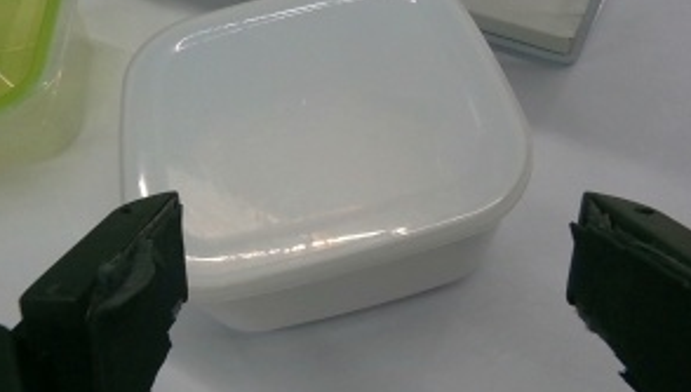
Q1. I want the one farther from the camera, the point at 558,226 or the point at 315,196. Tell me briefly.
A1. Probably the point at 558,226.

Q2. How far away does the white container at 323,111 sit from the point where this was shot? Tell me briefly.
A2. Maybe 0.164 metres.

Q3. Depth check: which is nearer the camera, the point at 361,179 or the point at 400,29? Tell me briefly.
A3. Going with the point at 361,179.

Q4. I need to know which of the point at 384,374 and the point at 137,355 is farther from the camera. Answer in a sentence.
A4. The point at 384,374, it's more distant.

